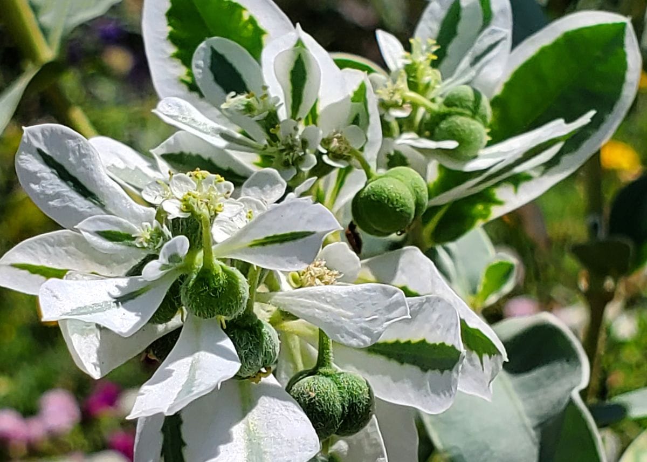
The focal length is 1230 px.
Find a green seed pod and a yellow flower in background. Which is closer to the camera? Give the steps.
Green seed pod: pixel (215, 292), depth ≈ 13.6 cm
Yellow flower in background: pixel (620, 158), depth ≈ 36.3 cm
Comparison: 13.6 < 36.3
Closer: green seed pod
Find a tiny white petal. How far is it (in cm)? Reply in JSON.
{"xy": [265, 186], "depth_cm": 14.6}
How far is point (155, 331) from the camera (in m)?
0.14
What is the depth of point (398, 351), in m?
0.15
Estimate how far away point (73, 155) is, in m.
0.14
